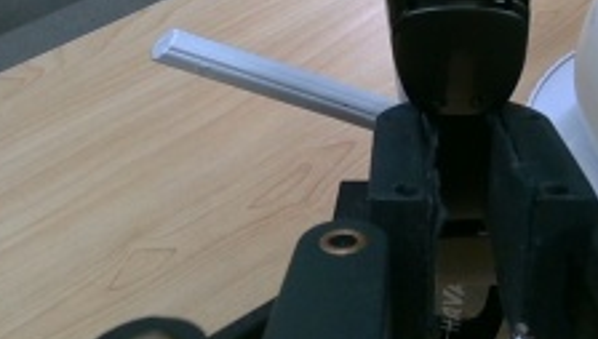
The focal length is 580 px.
Looking at this photo, what's the depth of the spot at pixel (572, 4)? -> 0.330 metres
The thin white rod @ (262, 73) closer than 0.18 metres to the lens? True or false? -> True
Quick one: depth of the spot at pixel (313, 161)? -> 0.297 metres
Can you tell me which is farther away, the spot at pixel (455, 52) or the spot at pixel (166, 174)? -> The spot at pixel (166, 174)
Depth reading at the spot at pixel (214, 94)? -> 0.341 metres
What's the 3D distance the spot at pixel (404, 326) to the thin white rod @ (262, 73)? -> 0.057 metres
What is the depth value of the spot at pixel (457, 142)? -> 0.099 metres
Less than 0.2 metres from the camera: is that where the spot at pixel (404, 326) is? True or false? -> True
